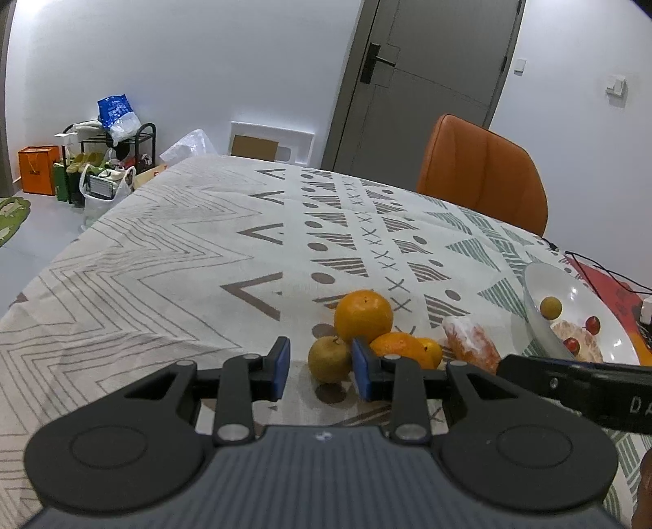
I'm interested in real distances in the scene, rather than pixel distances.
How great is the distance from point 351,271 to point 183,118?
1.638 meters

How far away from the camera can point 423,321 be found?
22.8cm

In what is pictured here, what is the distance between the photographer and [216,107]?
1386mm

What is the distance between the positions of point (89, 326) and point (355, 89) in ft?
5.214

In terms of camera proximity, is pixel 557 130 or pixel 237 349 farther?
pixel 557 130

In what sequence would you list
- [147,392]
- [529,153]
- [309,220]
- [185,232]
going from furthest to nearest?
[529,153] → [309,220] → [185,232] → [147,392]

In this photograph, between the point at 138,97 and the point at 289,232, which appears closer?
the point at 289,232

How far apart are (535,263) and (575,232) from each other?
90.5 centimetres

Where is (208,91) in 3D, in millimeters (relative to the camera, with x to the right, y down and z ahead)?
(-612, -965, 1330)

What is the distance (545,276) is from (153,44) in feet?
6.300

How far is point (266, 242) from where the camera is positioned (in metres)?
0.262

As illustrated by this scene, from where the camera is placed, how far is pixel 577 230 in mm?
834

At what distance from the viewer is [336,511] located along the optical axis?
37mm

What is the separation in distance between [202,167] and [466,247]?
1.202 feet

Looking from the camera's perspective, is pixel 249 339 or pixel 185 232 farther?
pixel 185 232

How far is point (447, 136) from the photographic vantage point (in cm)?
63.0

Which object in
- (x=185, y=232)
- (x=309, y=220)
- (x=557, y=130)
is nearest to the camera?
(x=185, y=232)

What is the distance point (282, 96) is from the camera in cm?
137.9

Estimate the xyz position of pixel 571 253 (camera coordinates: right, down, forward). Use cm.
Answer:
(60.0, -4.5, 54.8)

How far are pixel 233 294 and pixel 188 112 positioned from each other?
5.361 ft

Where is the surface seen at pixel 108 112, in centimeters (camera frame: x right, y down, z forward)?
(-114.0, -85.0, 113.5)

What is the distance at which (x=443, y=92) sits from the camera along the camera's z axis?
134.6 cm

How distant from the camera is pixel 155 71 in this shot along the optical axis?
121.4cm
